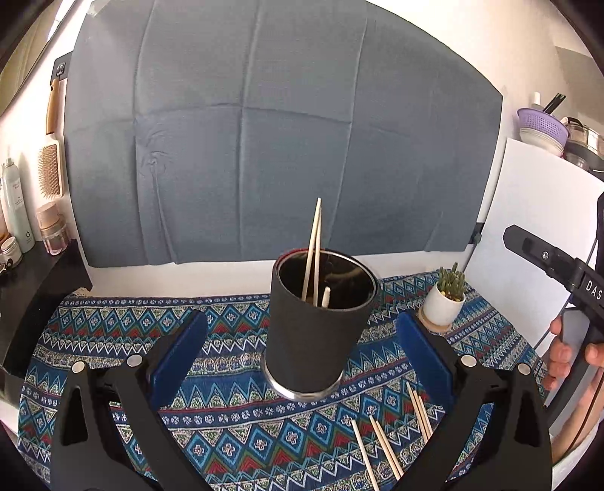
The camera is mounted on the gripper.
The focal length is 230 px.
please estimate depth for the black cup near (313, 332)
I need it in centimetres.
19.1
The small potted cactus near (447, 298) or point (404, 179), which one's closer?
small potted cactus near (447, 298)
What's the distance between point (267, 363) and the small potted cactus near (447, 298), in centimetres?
32.2
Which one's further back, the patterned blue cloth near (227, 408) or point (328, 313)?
patterned blue cloth near (227, 408)
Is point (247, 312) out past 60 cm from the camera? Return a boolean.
False
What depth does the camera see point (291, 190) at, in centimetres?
43.8
